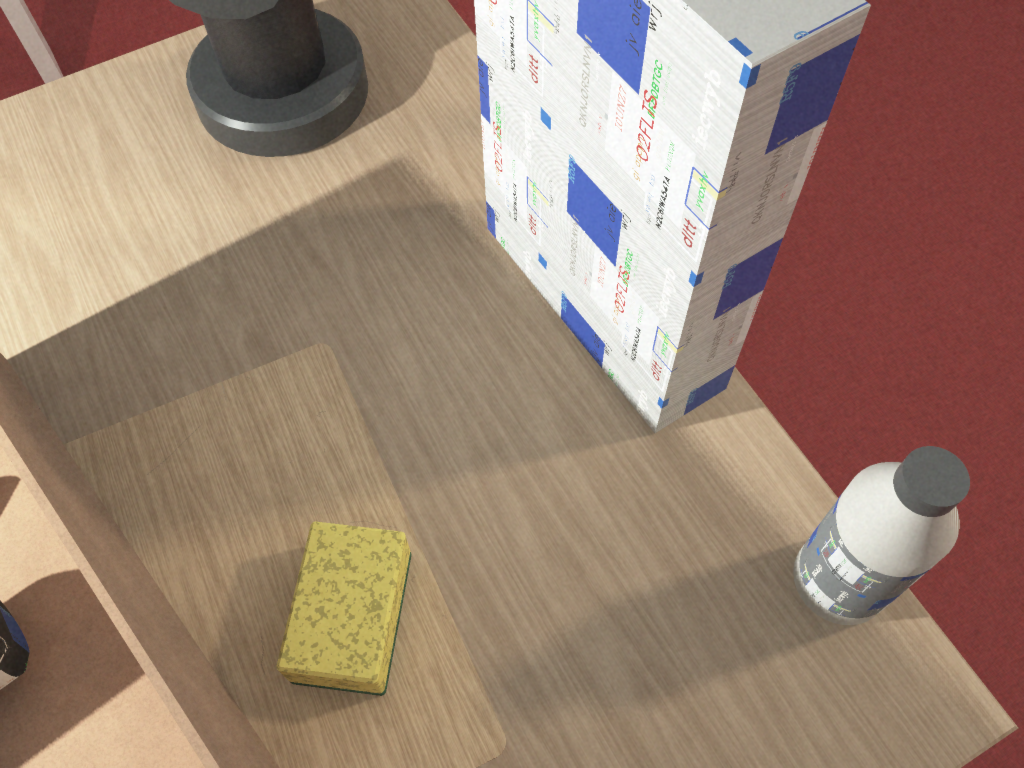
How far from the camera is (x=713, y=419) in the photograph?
625mm

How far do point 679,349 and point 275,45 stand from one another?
0.372 meters

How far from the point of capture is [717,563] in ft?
1.896

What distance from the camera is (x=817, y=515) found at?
1.941 ft

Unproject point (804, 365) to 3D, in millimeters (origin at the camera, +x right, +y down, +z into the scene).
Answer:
(451, -29, 1486)

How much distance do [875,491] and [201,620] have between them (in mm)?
381

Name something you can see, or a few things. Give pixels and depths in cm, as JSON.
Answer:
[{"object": "box", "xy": [655, 168], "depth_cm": 44.9}, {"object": "bottle", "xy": [882, 535], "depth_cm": 46.3}]

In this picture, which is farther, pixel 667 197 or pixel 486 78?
pixel 486 78

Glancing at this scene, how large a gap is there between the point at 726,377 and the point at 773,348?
0.927m

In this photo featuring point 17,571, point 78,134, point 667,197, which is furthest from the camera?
point 78,134

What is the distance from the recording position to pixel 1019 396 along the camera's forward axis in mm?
1455

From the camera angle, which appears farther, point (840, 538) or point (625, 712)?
point (625, 712)

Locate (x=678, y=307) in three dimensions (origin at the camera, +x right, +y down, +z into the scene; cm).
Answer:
(8.6, -4.0, 50.0)

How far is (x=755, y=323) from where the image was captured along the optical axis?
5.001 ft

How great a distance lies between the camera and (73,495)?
0.503 meters

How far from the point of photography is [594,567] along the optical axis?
57.8cm

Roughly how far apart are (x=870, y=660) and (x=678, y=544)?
125 mm

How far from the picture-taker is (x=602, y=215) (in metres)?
0.523
